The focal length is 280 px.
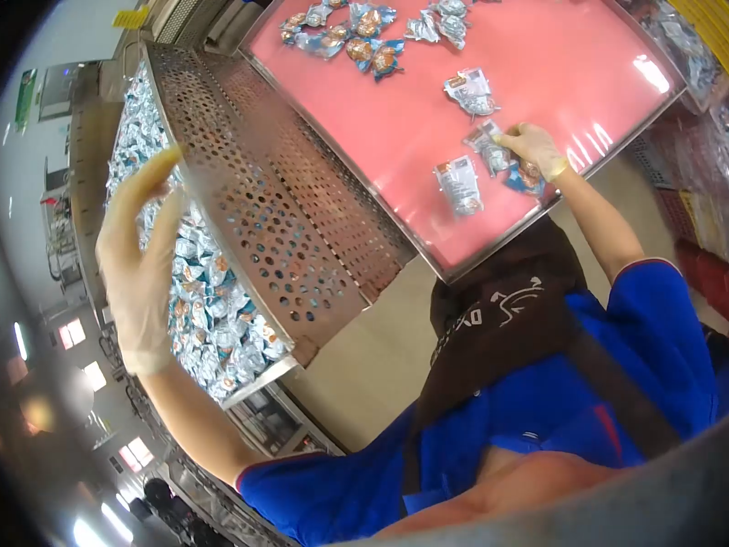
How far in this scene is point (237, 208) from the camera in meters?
0.339

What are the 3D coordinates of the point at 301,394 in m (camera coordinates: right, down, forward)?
(-0.579, 1.073, 2.301)

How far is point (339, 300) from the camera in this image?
1.239ft

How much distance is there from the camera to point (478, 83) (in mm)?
436

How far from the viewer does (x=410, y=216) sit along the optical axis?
0.625 metres

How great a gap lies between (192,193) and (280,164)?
19.3 centimetres

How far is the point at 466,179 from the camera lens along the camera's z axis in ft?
1.657

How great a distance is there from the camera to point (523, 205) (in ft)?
1.780

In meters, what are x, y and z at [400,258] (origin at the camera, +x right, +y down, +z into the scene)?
(0.074, -0.031, 0.582)

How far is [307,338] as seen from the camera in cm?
30.6

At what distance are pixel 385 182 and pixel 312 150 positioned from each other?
0.187 m

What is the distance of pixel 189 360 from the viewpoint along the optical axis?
55.2 cm

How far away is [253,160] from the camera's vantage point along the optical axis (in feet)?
1.366

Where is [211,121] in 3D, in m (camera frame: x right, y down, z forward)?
(-0.276, -0.262, 0.387)

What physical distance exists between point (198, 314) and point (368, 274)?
300mm
